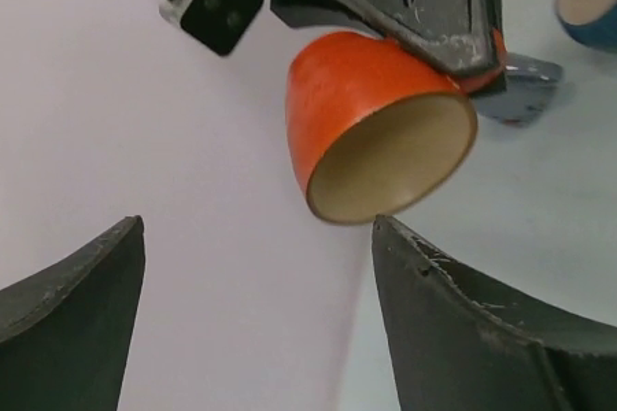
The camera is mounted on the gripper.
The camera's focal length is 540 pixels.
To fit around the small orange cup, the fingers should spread 2.3 in.
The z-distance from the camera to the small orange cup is 6.9 in.
